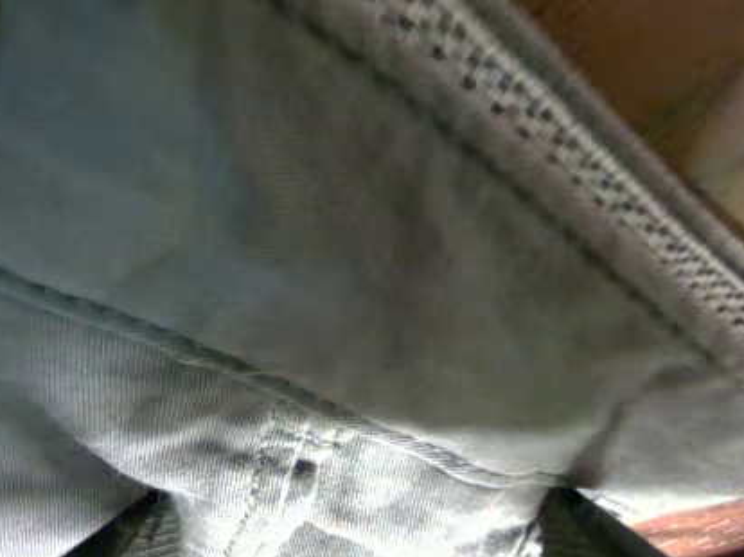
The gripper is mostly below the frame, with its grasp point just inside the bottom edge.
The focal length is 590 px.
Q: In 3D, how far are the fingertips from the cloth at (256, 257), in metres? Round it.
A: 0.06 metres.
